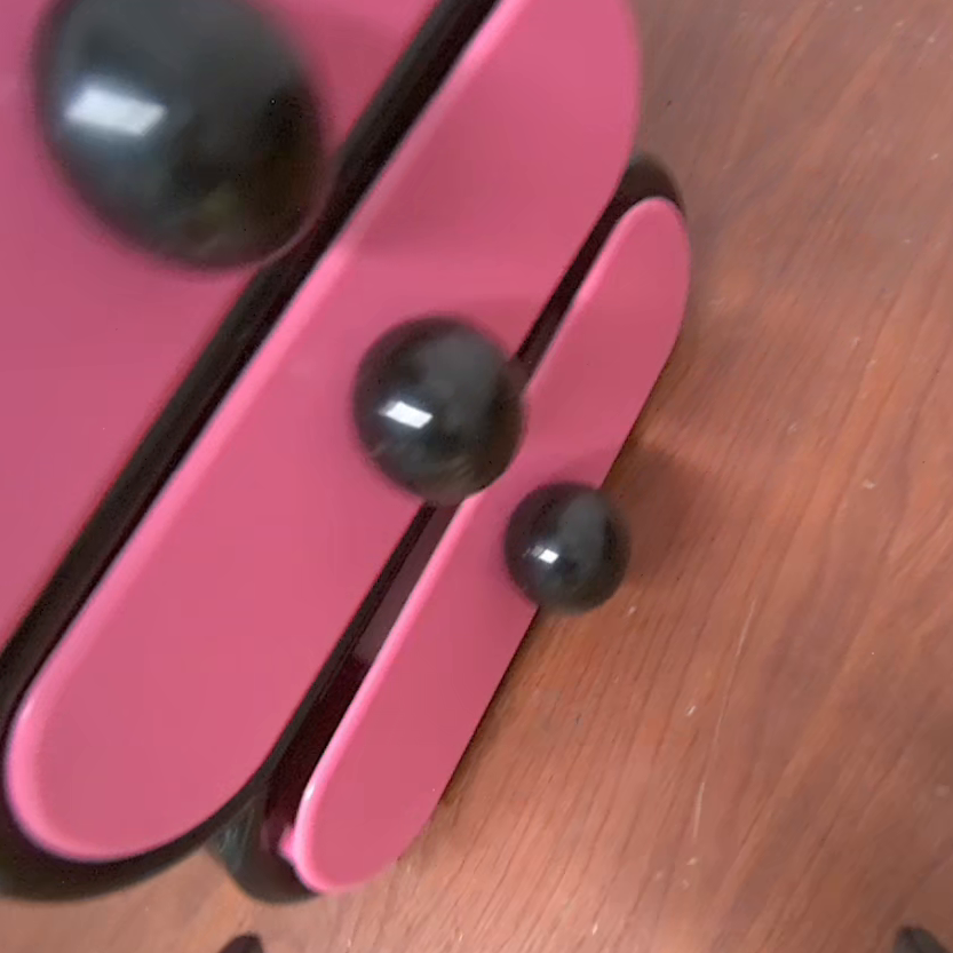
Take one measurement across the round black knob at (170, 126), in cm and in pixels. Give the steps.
Real size: about 2.8 cm
Edge pixels: (97, 214), (263, 16)
Size in pixels = sqrt((263 - 97)^2 + (214 - 16)^2) = 258 px
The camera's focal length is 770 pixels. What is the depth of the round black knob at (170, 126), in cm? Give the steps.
Depth = focal length * real size / size in pixels = 770 * 2.8 / 258 = 8.4 cm
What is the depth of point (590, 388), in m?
0.19
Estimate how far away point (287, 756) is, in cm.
15.5
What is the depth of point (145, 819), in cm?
12.9
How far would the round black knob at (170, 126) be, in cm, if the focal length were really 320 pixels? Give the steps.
Depth = focal length * real size / size in pixels = 320 * 2.8 / 258 = 3.5 cm
